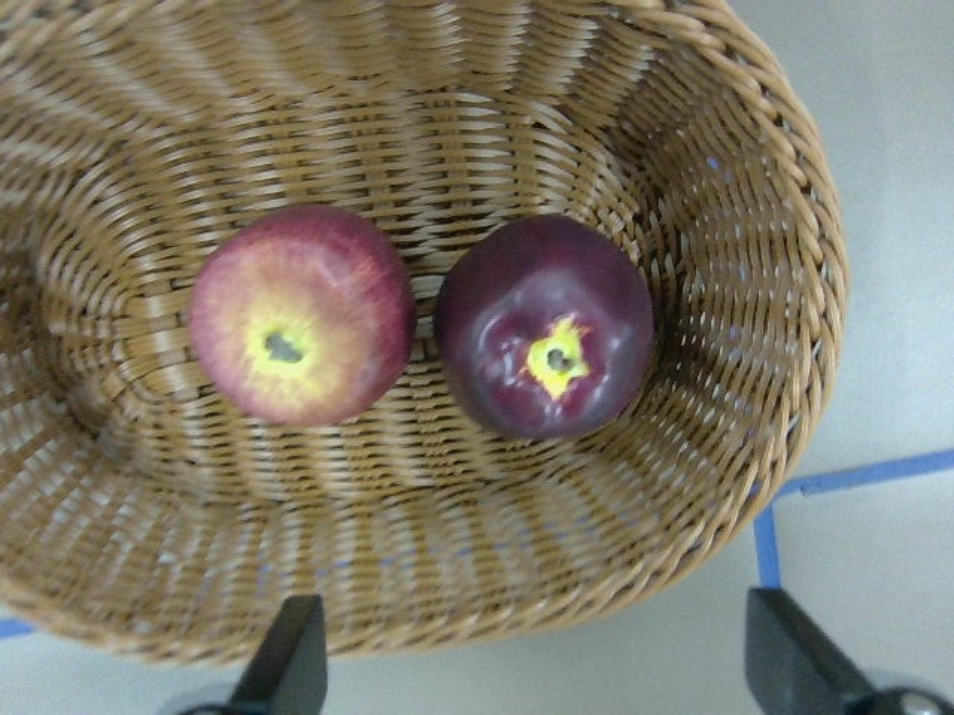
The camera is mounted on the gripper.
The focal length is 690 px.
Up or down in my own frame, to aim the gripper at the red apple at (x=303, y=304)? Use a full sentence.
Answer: In the end effector's frame, the vertical direction toward the red apple at (x=303, y=304) is up.
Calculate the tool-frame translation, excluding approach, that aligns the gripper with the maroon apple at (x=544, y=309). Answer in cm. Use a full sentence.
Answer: The in-plane displacement from the gripper axis to the maroon apple at (x=544, y=309) amounts to 0.7 centimetres right and 6.7 centimetres up.
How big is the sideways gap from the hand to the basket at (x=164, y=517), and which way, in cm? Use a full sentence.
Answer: The TCP must translate sideways to align with the basket at (x=164, y=517), by 14.7 centimetres left.
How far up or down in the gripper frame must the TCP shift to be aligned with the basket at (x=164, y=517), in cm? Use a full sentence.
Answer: The TCP, moving up or down in the gripper's frame to center on the basket at (x=164, y=517), needs to go 2.6 centimetres down.
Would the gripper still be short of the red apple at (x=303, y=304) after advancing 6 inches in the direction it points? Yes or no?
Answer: No.
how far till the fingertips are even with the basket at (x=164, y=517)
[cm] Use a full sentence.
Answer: The forward offset of the basket at (x=164, y=517) from the gripper's fingertips along the gripper's axis is 13.3 centimetres.
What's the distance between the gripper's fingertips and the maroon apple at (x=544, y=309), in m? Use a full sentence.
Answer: The distance separating the maroon apple at (x=544, y=309) from the fingertips is 0.086 metres.
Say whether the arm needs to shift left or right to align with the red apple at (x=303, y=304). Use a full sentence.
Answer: The red apple at (x=303, y=304) lies to the gripper's left.
